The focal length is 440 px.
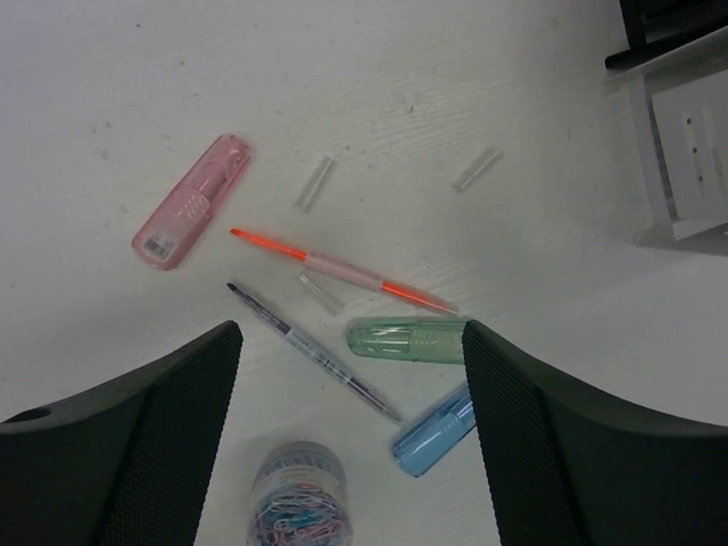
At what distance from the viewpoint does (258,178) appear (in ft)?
0.833

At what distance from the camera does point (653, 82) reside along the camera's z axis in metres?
0.252

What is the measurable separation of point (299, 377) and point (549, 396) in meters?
0.211

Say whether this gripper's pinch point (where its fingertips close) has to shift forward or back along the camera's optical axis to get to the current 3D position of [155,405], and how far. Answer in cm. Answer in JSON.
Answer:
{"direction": "back", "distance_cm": 5.9}

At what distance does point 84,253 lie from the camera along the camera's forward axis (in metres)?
0.248

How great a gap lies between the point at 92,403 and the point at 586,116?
0.964 feet

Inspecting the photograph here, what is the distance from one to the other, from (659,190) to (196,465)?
296mm

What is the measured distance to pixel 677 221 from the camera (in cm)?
26.6

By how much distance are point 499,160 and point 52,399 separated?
302 mm

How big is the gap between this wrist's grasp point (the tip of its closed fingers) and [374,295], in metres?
0.126

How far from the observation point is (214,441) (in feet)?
0.403

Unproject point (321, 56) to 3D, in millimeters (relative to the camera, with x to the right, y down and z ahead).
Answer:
(-28, -124, 248)

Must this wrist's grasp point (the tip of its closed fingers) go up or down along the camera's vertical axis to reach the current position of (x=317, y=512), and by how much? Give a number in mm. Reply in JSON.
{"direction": "down", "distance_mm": 103}

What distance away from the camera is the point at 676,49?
0.214 metres

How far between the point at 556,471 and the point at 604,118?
0.265 m

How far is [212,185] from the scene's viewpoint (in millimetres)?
241

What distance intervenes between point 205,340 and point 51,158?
19.2 centimetres

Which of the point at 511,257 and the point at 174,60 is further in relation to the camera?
the point at 511,257

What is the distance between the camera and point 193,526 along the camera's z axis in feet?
0.357

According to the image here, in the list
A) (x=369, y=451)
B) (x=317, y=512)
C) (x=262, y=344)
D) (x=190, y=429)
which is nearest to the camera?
(x=190, y=429)

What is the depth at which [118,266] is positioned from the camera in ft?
0.824

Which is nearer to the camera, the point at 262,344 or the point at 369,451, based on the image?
the point at 262,344

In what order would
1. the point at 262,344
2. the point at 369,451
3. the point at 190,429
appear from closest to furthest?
the point at 190,429 < the point at 262,344 < the point at 369,451

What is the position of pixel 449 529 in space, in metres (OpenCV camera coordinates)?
(0.055, 0.176, 0.306)

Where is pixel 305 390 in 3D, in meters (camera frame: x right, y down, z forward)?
(-0.041, 0.071, 0.277)

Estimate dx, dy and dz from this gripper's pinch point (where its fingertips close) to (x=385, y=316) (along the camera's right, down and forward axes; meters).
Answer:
(0.017, 0.000, 0.126)

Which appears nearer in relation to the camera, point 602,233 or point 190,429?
point 190,429
